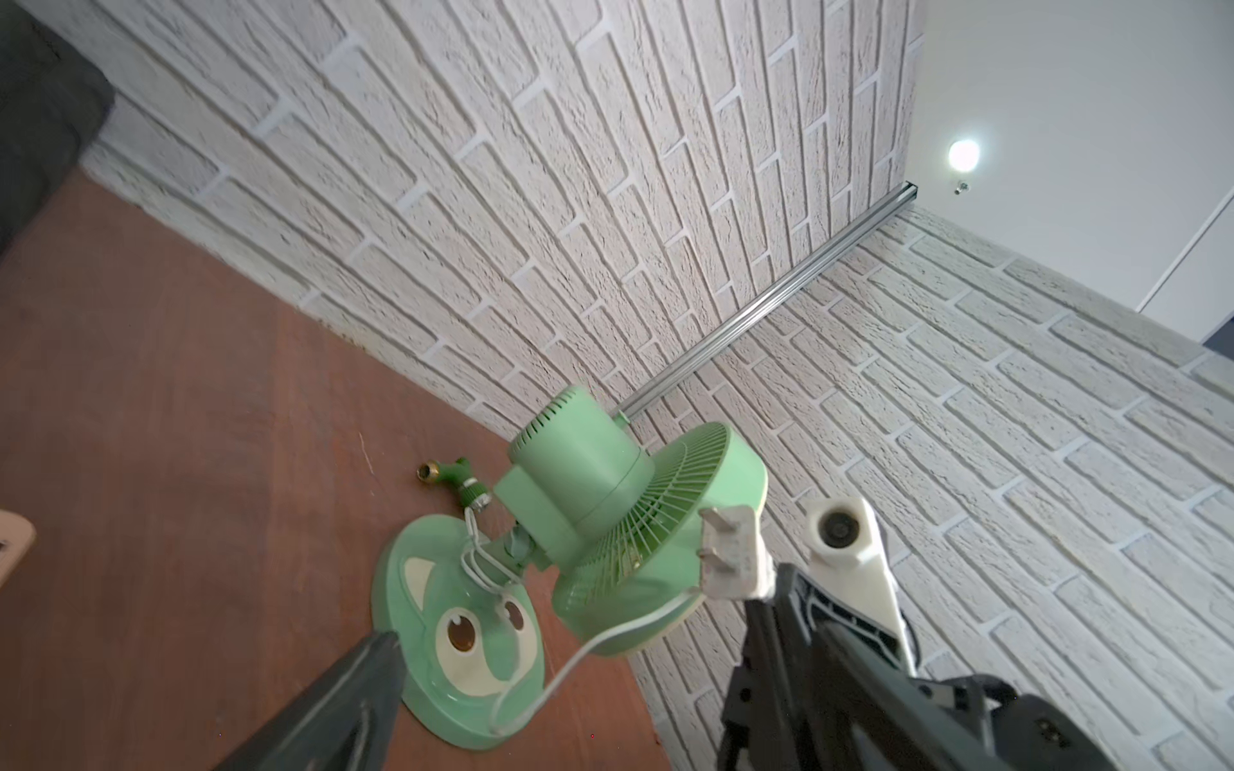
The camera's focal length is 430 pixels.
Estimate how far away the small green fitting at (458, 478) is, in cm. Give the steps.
Physical size ≈ 8.4 cm
Edges: (430, 460), (489, 499)
Size in the image = sqrt((489 - 430)^2 + (499 - 460)^2) = 71 px
Depth = focal length * physical size / size in the image = 430 * 8.4 / 71 = 50.9 cm
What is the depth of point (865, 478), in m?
0.712
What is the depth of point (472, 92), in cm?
46.4
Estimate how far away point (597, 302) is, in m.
0.735
